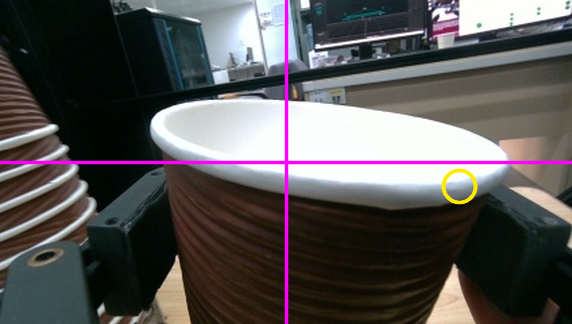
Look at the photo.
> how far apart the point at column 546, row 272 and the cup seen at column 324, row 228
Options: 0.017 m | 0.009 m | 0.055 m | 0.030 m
0.055 m
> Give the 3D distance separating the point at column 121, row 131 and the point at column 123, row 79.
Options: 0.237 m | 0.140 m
0.237 m
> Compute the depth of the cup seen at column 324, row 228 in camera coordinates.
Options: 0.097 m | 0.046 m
0.046 m
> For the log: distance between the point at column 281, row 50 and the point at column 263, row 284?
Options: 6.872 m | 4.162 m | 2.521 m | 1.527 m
4.162 m
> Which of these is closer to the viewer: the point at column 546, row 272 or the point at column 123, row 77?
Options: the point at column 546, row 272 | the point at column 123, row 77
the point at column 546, row 272
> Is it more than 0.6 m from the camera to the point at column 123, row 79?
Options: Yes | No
Yes
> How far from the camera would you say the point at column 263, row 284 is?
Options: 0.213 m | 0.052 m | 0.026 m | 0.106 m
0.052 m
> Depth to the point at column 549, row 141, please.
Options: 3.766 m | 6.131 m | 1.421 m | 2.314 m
1.421 m
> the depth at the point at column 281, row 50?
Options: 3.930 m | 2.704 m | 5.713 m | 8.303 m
3.930 m
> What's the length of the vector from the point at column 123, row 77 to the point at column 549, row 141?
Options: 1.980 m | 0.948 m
1.980 m
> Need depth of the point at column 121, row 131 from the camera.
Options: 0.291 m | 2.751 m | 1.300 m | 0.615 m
1.300 m
